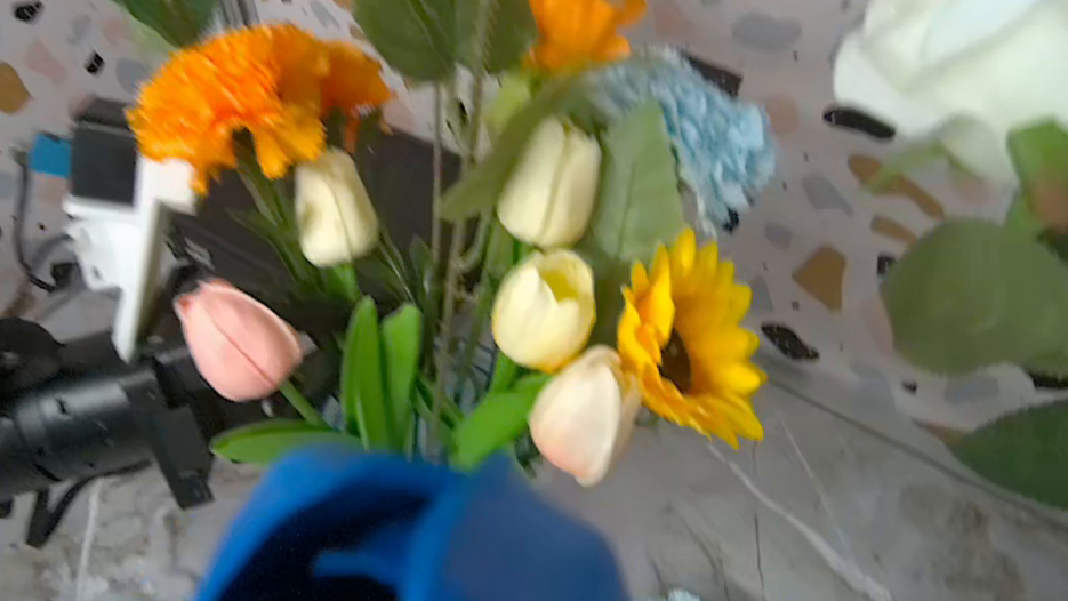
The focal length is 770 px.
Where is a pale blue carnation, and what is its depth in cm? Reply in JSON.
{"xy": [720, 128], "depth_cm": 25.7}
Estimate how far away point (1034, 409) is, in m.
0.21
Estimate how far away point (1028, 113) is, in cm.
14.1
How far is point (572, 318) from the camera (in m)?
0.26
